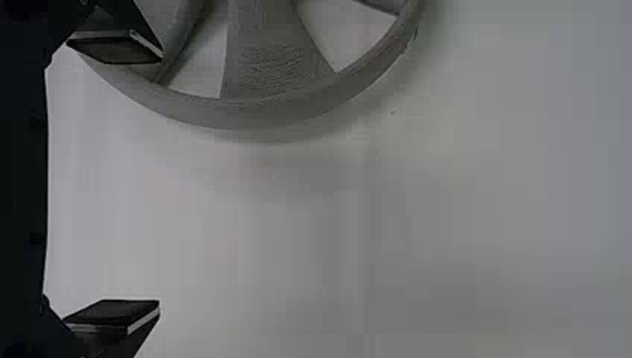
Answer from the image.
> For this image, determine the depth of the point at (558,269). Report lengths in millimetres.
245mm
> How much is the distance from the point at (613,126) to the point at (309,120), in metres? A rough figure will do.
0.25m
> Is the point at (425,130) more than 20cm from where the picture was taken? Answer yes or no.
Yes
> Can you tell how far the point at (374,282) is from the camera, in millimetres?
240mm
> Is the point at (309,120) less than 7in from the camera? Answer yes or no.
No
